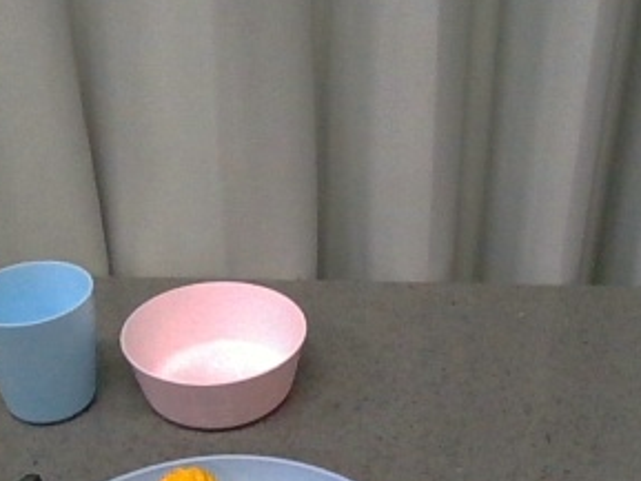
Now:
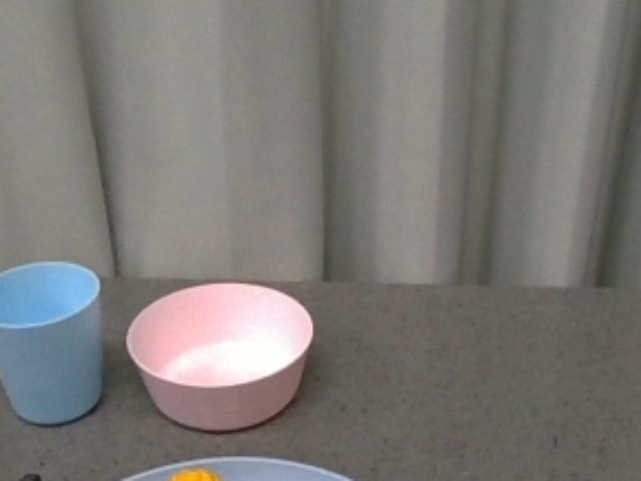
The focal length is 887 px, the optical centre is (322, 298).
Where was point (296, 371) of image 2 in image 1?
[289, 369]
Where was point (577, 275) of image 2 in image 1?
[571, 273]
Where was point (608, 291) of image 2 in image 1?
[602, 288]
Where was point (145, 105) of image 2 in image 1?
[138, 104]
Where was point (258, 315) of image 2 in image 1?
[251, 314]
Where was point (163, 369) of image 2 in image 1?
[156, 367]
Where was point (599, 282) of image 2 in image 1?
[594, 280]
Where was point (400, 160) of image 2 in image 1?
[393, 159]
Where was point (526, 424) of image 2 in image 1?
[520, 421]
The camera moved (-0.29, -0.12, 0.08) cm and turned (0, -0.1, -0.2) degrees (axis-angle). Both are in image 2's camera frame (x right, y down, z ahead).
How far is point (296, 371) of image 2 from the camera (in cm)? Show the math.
Same point in image 1: (289, 369)
Lens distortion: small
With the camera's turn undone = (289, 369) rotated by (0, 0.1, 0.2) degrees = (290, 369)
Disparity in x = 290 − 296 = -6 px, too small to triangulate
Depth by eye ≈ 54.2 cm
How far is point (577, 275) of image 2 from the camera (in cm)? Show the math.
Same point in image 1: (571, 273)
Lens distortion: small
With the camera's turn undone = (571, 273) rotated by (0, 0.1, 0.2) degrees = (573, 274)
Disparity in x = 573 − 577 = -4 px, too small to triangulate
Depth by eye ≈ 70.8 cm
